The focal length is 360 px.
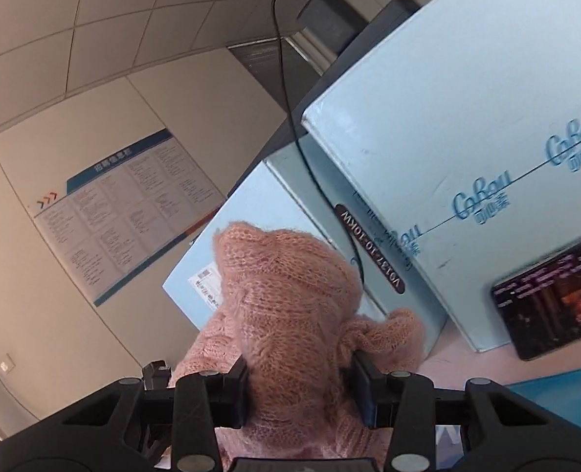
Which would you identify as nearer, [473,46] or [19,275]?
[473,46]

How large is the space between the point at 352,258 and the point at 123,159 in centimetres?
234.5

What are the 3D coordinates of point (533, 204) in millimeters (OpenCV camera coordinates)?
(177, -28, 224)

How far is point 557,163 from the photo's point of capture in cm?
20.3

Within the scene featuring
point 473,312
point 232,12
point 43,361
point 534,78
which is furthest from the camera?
point 232,12

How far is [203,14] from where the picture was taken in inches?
100.62

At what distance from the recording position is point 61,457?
4.7cm

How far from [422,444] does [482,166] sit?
0.23 meters

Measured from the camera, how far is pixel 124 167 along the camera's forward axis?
227.1 cm

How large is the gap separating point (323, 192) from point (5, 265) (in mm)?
2111

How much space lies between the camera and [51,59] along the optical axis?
1747 mm

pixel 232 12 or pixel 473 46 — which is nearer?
pixel 473 46

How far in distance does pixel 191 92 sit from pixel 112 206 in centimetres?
127.0

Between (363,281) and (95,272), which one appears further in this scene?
(95,272)

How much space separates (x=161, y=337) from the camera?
1.98m

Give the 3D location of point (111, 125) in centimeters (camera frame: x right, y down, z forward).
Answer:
(-128.4, -82.0, 233.0)

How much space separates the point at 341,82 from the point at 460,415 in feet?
0.80

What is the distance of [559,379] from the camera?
0.21 m

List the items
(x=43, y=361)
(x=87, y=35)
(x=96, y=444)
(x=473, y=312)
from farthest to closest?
(x=87, y=35), (x=43, y=361), (x=473, y=312), (x=96, y=444)

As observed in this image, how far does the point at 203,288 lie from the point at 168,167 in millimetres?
2068

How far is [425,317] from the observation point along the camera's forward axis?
38.3 cm

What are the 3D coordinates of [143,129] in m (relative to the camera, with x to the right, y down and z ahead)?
(-1.080, -0.800, 2.459)

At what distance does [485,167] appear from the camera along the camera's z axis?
0.23 m
